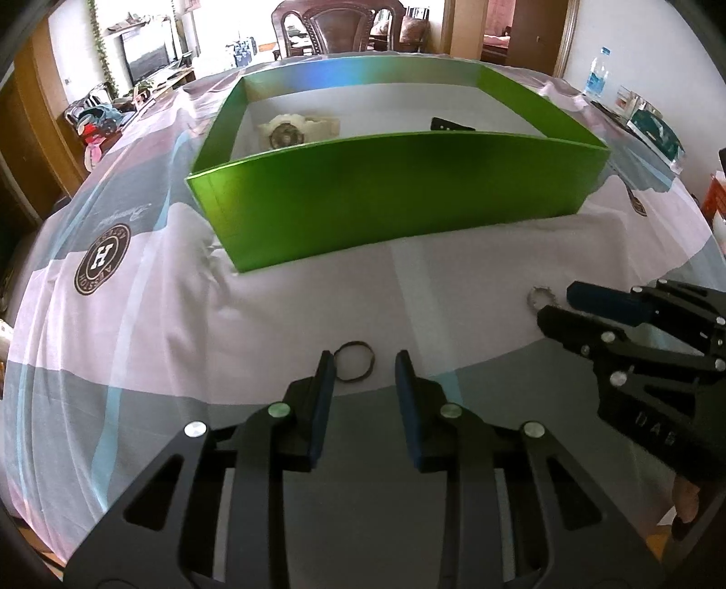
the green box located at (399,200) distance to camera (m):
0.141
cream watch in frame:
YES
